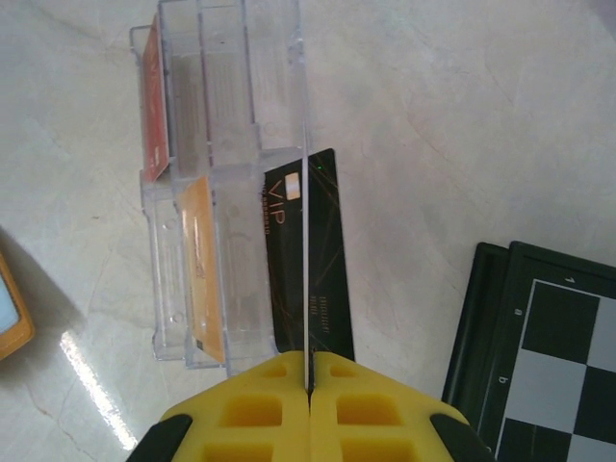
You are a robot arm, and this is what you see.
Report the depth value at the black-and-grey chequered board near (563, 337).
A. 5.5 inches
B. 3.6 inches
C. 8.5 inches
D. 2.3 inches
C.
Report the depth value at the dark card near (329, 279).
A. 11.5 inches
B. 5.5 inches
B.
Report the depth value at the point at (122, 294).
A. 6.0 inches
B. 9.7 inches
B.
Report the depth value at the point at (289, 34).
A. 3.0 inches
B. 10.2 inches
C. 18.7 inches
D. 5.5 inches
B.
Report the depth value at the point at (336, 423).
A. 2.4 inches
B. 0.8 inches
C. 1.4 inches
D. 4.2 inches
A.
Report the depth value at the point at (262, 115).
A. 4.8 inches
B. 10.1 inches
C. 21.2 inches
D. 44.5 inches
B.
